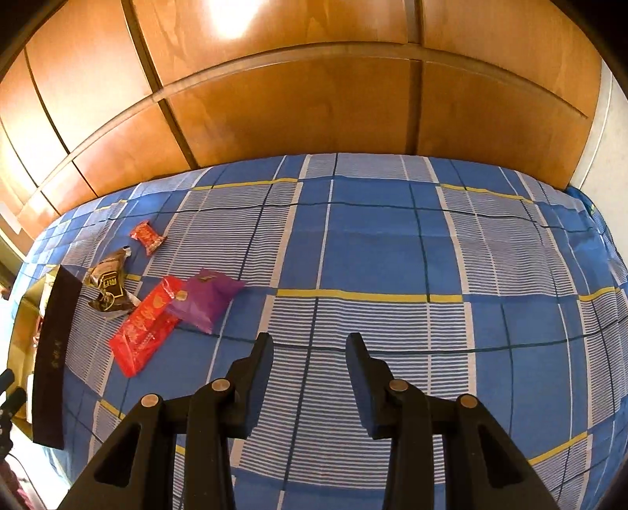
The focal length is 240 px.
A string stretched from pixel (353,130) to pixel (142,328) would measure 36.6 centimeters.
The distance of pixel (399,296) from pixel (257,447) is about 16.3 centimeters.
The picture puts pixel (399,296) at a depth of 19.0 centimeters.
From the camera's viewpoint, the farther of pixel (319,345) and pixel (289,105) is pixel (289,105).
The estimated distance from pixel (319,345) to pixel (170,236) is 23.3 centimeters.
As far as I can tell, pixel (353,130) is 32.3 centimeters from the camera.
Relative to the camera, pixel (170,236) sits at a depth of 27.1 centimeters.
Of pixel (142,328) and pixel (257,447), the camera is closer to pixel (257,447).
